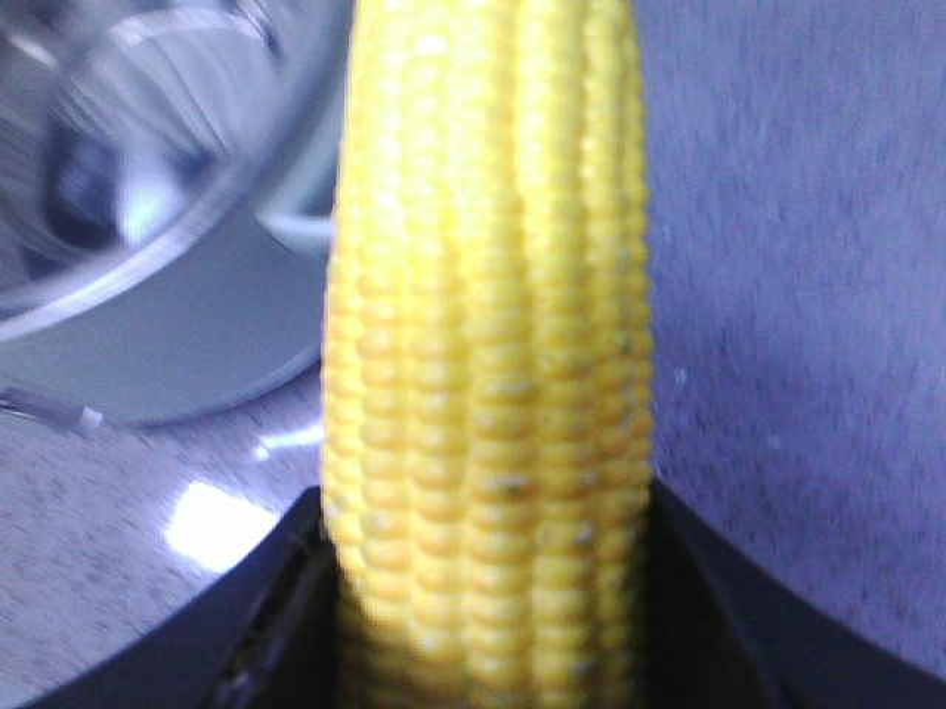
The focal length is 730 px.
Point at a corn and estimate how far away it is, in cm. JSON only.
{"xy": [488, 372], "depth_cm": 8.5}
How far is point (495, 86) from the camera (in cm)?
8.6
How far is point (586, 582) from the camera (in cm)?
8.8
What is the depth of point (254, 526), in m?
0.30
